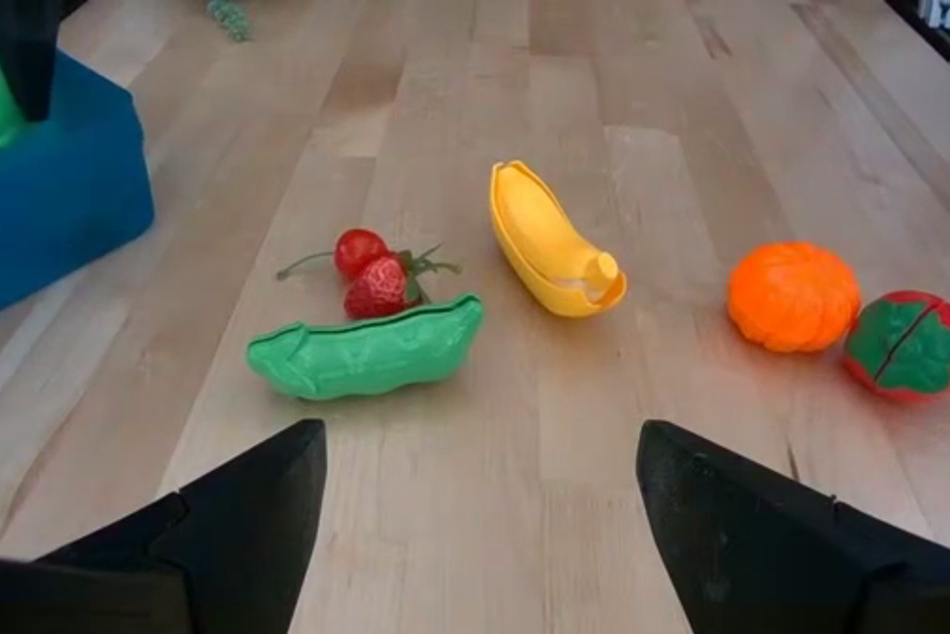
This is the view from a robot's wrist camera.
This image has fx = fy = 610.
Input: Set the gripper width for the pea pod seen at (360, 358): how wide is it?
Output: 0.028m
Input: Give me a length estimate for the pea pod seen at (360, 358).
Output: 0.083m
